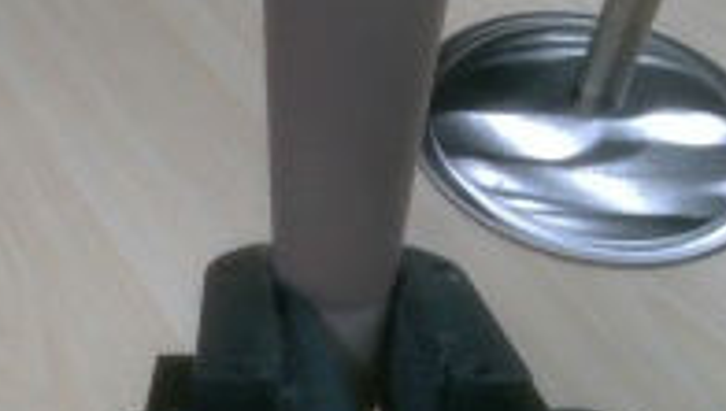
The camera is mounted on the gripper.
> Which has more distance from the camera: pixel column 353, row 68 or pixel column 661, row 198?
Pixel column 661, row 198
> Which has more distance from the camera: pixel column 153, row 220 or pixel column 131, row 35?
Pixel column 131, row 35
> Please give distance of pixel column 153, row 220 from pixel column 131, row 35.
11.1 cm
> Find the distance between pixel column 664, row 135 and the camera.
33.8 cm
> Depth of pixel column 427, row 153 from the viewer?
32.4 cm
